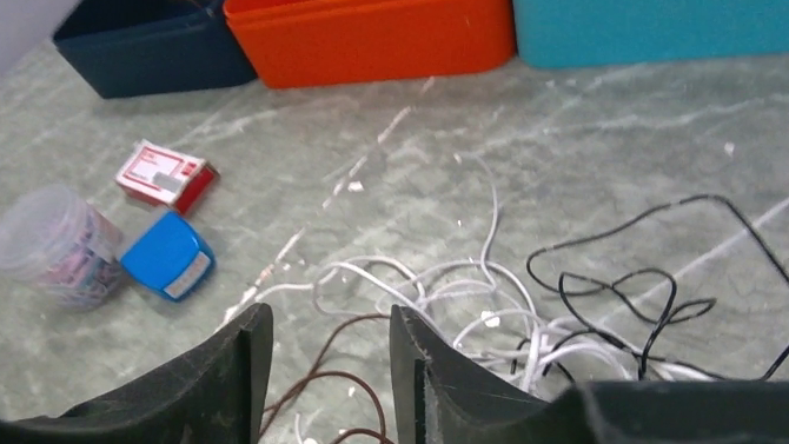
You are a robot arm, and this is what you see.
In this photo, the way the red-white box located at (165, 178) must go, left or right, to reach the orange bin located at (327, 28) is right.
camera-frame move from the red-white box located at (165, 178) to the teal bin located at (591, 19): 0.24 m to the right, 0.07 m up and 0.08 m back
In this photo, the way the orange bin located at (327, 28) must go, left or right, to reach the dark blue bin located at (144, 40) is left.
